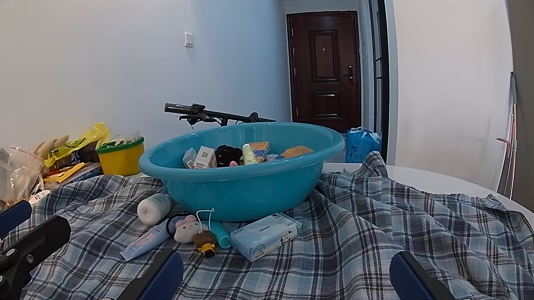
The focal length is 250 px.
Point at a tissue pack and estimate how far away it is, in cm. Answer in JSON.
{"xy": [265, 236], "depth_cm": 27.3}
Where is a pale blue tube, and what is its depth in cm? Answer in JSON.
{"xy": [143, 243], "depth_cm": 27.8}
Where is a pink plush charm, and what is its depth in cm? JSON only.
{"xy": [186, 228], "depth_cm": 28.8}
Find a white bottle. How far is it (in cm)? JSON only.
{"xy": [154, 208], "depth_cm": 31.6}
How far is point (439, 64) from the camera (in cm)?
119.1
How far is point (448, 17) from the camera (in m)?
1.04
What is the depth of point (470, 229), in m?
0.26
